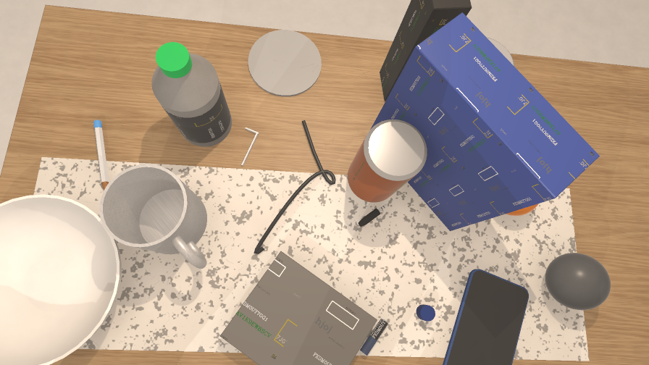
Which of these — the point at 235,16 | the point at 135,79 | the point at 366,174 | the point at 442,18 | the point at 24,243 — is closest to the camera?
the point at 442,18

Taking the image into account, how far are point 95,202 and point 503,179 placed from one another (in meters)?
0.455

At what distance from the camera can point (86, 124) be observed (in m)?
0.509

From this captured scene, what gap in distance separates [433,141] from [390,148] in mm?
44

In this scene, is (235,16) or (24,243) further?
(235,16)

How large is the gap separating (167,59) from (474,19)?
156.6 centimetres

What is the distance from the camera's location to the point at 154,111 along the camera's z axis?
1.711ft

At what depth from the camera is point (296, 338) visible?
44.5 centimetres

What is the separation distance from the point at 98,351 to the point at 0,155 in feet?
4.071

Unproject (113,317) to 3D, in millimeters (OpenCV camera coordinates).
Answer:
(-240, 154, 458)

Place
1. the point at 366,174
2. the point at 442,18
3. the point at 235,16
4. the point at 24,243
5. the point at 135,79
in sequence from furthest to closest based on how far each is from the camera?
the point at 235,16, the point at 135,79, the point at 24,243, the point at 366,174, the point at 442,18

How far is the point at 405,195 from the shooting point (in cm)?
52.4

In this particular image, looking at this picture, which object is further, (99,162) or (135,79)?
(135,79)

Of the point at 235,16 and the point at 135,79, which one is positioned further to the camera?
the point at 235,16

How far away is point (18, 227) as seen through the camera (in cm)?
45.2

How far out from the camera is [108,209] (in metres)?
0.398

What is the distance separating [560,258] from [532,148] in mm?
232

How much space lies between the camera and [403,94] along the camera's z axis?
399 mm

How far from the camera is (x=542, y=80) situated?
585 millimetres

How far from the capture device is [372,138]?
1.338 ft

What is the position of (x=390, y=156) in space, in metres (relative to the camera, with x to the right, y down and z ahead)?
(0.066, -0.026, 0.405)

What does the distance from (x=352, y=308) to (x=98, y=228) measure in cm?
30.2

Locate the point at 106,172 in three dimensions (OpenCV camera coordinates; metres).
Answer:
(-0.265, -0.012, 0.491)
